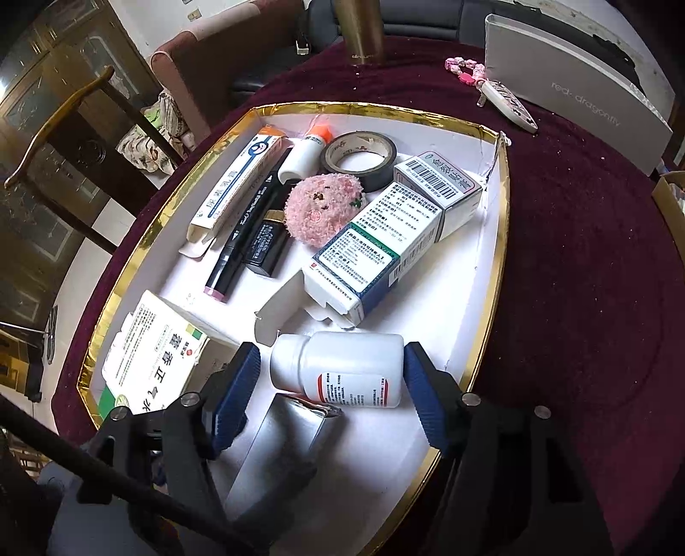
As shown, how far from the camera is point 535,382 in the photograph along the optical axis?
0.11 meters

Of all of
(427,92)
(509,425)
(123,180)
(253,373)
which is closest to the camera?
(509,425)

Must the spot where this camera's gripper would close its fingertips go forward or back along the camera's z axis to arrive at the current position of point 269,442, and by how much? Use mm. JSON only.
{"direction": "back", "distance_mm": 29}

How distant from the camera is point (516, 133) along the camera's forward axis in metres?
0.19

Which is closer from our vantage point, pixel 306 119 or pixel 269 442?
pixel 269 442

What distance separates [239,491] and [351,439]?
2.54 inches

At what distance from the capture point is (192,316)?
159mm

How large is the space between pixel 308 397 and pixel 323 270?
6.0 cm

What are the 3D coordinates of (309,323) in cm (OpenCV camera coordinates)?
(-1.1, 2.4, 14.6)

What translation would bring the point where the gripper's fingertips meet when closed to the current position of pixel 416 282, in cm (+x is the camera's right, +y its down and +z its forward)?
(5.0, -3.6, 2.0)

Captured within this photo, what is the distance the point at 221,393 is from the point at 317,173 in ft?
0.55

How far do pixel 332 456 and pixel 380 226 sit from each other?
0.12 metres

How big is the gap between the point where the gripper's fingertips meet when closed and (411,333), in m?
0.04

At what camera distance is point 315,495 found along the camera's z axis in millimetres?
110

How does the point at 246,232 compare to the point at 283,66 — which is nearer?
the point at 246,232

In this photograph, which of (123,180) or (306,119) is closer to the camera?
(306,119)

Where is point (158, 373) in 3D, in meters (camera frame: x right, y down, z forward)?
(-0.091, 0.049, 0.114)

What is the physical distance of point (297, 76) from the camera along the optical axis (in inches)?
11.98

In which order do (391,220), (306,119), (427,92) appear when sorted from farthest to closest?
(427,92)
(306,119)
(391,220)

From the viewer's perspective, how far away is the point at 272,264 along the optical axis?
168 millimetres

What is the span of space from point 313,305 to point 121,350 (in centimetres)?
12.9

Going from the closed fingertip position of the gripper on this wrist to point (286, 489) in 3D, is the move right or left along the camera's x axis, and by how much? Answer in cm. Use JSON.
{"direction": "left", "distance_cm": 1.9}

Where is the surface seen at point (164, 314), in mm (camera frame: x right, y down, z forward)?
(-93, 19, 128)

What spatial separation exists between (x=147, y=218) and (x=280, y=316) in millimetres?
222

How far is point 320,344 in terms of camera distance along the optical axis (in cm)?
10.8

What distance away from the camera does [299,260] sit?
0.17 m

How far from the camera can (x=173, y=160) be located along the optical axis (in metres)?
0.70
